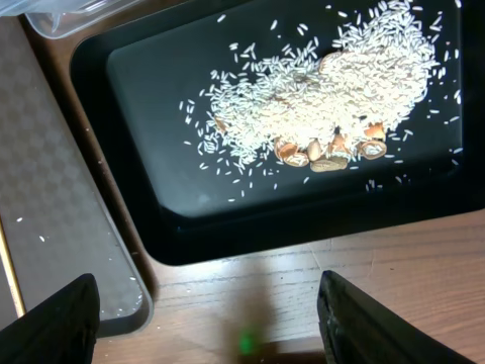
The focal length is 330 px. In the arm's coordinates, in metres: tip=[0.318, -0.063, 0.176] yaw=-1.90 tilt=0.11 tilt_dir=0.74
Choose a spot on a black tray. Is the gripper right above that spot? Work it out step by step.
Black tray: pixel (142, 65)
Going straight down, the gripper lands at: (225, 139)
Gap right in the image ≈ -0.065 m
Gap up in the image ≈ 0.058 m
Image right, in the arm's axes = (cos(yaw), sin(yaw)) = (cos(-1.90), sin(-1.90)) = (-0.323, -0.946)
Image up, in the arm's axes = (-sin(yaw), cos(yaw)) = (0.946, -0.323)
Move = gap right · image right + gap up · image up = -0.065 · (-0.323, -0.946) + 0.058 · (0.946, -0.323) = (0.076, 0.043) m
Target = tip + move = (0.318, -0.063) + (0.076, 0.043) = (0.394, -0.020) m
Distance to move = √(0.076² + 0.043²) = 0.087 m
Lined up (within 0.02 m)? 0.087 ≥ 0.02, so no
